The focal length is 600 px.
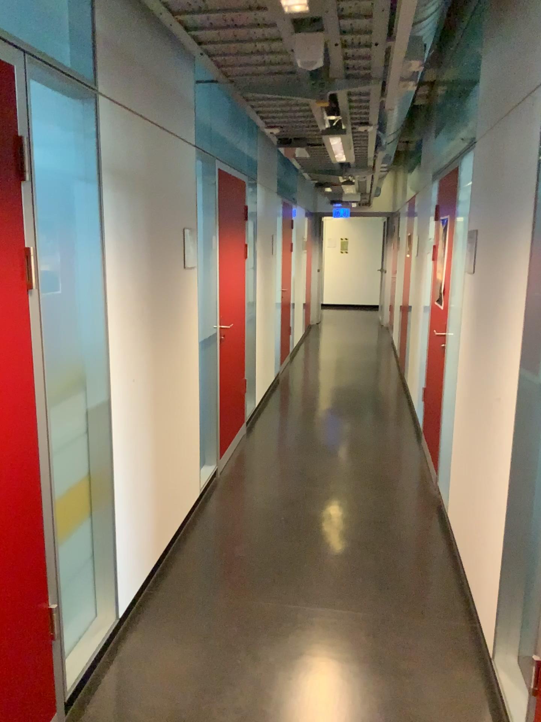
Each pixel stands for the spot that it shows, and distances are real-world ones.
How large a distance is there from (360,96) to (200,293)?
5.19 feet

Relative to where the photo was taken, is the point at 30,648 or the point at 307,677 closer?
the point at 30,648

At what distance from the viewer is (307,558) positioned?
3145 millimetres

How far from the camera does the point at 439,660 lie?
7.82 ft

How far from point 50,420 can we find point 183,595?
3.99 feet

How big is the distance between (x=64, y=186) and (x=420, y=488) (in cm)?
301

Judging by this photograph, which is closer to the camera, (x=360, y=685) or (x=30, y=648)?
(x=30, y=648)

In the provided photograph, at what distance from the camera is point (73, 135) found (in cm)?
212

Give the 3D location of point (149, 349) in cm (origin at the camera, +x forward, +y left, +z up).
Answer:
(275, 55, 2)

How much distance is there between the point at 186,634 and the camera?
2.52 meters

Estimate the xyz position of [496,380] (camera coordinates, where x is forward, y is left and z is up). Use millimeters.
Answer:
(2305, -874, -107)

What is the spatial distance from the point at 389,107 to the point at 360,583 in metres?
2.31

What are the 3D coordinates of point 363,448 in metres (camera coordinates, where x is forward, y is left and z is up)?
(4.78, -0.75, -0.76)

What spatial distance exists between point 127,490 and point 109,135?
4.80ft

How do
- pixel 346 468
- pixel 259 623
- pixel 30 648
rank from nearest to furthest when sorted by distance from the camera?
pixel 30 648, pixel 259 623, pixel 346 468

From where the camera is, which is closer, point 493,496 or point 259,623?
point 493,496

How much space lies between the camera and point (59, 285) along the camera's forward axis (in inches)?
86.2

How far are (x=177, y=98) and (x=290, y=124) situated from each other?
0.79m

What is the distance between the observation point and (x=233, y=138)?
3840mm

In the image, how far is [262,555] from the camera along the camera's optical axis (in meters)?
3.17

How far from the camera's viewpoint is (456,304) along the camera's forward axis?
347cm

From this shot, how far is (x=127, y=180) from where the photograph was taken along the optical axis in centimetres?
243

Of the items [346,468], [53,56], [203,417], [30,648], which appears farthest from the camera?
[346,468]
